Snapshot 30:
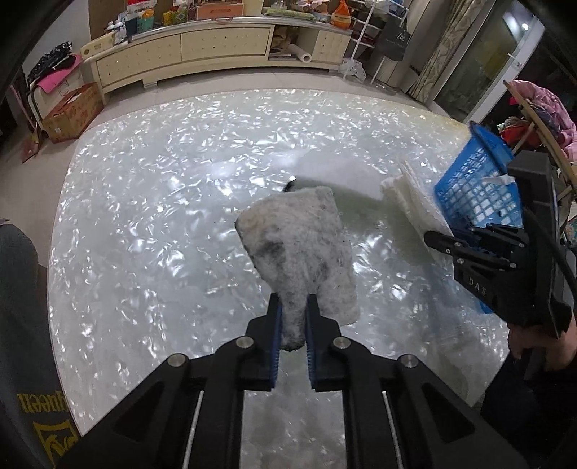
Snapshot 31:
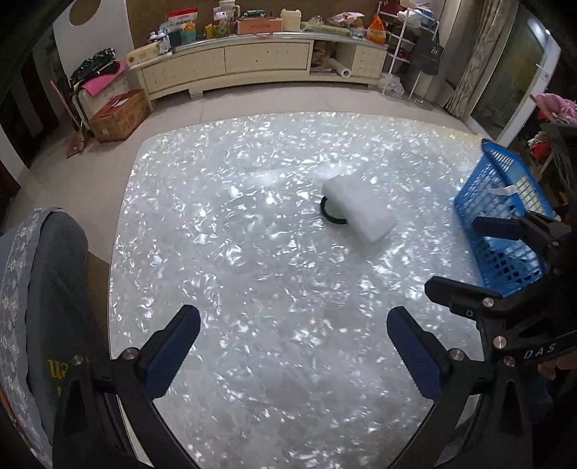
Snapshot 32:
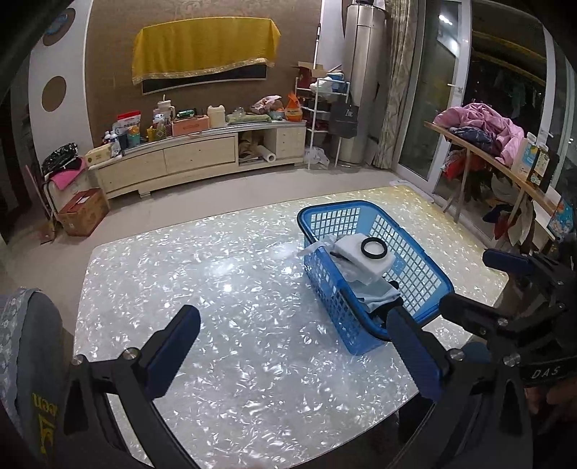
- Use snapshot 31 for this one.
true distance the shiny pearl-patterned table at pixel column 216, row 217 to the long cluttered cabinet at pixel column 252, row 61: 1363 millimeters.
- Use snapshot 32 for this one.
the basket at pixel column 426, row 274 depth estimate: 322 millimeters.
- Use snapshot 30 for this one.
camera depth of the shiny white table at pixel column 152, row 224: 184 millimeters.
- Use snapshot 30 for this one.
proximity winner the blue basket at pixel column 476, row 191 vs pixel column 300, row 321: Pixel column 300, row 321.
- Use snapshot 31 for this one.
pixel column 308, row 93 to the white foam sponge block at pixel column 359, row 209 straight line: 1340 millimeters.
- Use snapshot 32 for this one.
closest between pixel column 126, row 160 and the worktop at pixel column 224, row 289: The worktop at pixel column 224, row 289.
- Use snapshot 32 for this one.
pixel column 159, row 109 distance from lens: 1179 millimeters.
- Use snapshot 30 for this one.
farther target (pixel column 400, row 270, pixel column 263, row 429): Pixel column 400, row 270.
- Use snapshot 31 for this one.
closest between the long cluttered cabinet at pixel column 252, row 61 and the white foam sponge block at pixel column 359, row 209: The white foam sponge block.
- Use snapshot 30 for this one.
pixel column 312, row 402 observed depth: 150 millimeters.
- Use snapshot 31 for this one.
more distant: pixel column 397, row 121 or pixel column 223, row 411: Pixel column 397, row 121.
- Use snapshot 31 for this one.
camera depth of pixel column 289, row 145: 332 millimeters.
